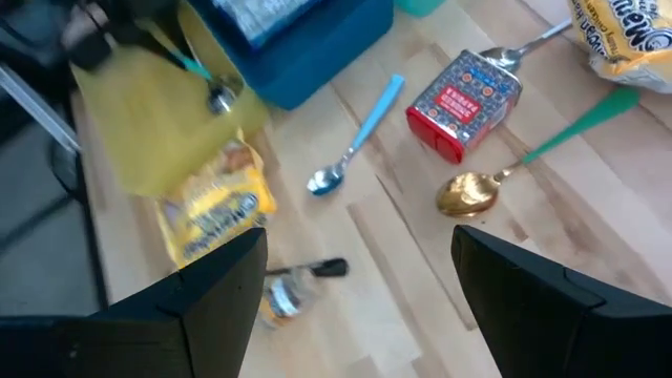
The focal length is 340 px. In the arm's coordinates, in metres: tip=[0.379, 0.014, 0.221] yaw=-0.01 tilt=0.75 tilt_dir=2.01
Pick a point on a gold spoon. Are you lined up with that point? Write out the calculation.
Gold spoon: pixel (467, 194)
Where the gripper would land if lowered vertically: (439, 275)
Offset right in the image: about 0.032 m
Offset up in the image: about 0.066 m
Image right, in the arm's axes = (cos(yaw), sin(yaw)) = (cos(-0.01), sin(-0.01)) = (1.000, -0.010)
Image up, in the arm's axes = (-sin(yaw), cos(yaw)) = (0.010, 1.000)
Move = offset right * image right + offset up * image up = 0.032 * (1.000, -0.010) + 0.066 * (0.010, 1.000) = (0.033, 0.066) m
New position = tip + move = (0.379, 0.014) + (0.033, 0.066) = (0.412, 0.080) m
Distance to move = sqrt(0.033^2 + 0.066^2) = 0.074 m
Lined up (within 0.02 m)? 0.074 >= 0.02, so no
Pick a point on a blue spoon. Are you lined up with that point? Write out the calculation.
Blue spoon: pixel (328, 177)
Where the gripper would land if lowered vertically: (439, 275)
Offset right in the image: about -0.101 m
Offset up in the image: about 0.099 m
Image right, in the arm's axes = (cos(yaw), sin(yaw)) = (cos(-0.01), sin(-0.01)) = (1.000, -0.010)
Image up, in the arm's axes = (-sin(yaw), cos(yaw)) = (0.010, 1.000)
Move = offset right * image right + offset up * image up = -0.101 * (1.000, -0.010) + 0.099 * (0.010, 1.000) = (-0.100, 0.100) m
New position = tip + move = (0.379, 0.014) + (-0.100, 0.100) = (0.279, 0.114) m
Distance to move = sqrt((-0.100)^2 + 0.100^2) = 0.141 m
Lined up (within 0.02 m)? 0.141 >= 0.02, so no
